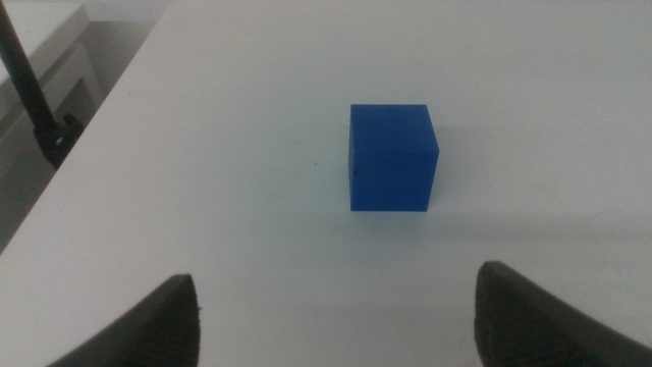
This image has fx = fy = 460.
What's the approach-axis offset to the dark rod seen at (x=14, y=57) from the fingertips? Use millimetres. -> 323 mm.
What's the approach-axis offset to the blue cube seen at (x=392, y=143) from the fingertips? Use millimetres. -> 150 mm.
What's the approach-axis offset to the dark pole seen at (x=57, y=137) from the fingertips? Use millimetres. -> 338 mm.
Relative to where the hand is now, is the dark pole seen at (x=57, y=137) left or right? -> Left.
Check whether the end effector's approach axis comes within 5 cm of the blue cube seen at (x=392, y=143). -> Yes.
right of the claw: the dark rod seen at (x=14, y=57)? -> No.
